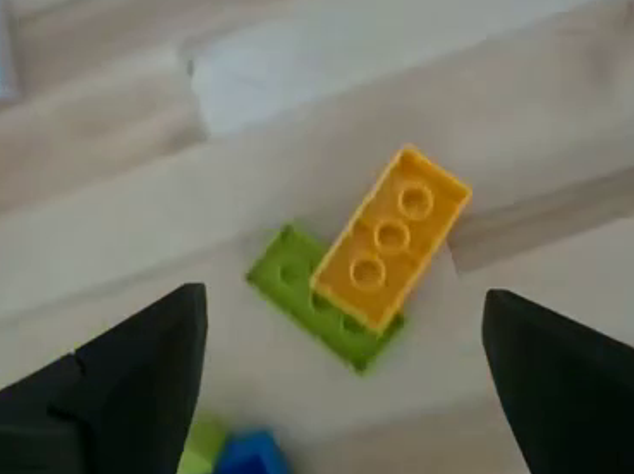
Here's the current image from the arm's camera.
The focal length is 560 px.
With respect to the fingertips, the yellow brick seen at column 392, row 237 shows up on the right side of the frame.
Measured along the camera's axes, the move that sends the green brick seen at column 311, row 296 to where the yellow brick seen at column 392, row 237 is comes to 2.9 centimetres right, 2.4 centimetres up and 1.8 centimetres back.
